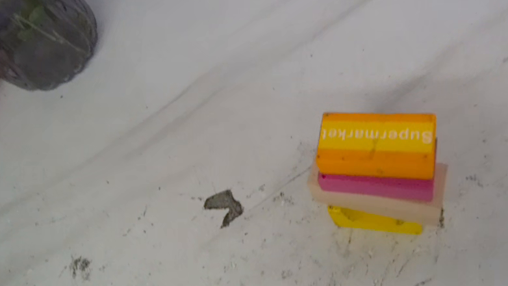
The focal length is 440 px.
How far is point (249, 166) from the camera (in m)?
0.334
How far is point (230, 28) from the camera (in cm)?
39.4
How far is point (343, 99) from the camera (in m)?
0.337
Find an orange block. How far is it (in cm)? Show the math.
Location: (375, 146)
Opposite edges: (318, 146), (436, 146)
Size in pixels = 436 - 318 = 118 px
Actual size ~ 5.7 cm
Depth = focal length * actual size / size in pixels = 440 * 5.7 / 118 = 21.3 cm
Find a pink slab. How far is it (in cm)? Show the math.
Location: (353, 184)
Opposite edges: (319, 185), (434, 190)
Size in pixels = sqrt((434 - 319)**2 + (190 - 185)**2) = 115 px
Actual size ~ 6.0 cm
Depth = focal length * actual size / size in pixels = 440 * 6.0 / 115 = 23.0 cm
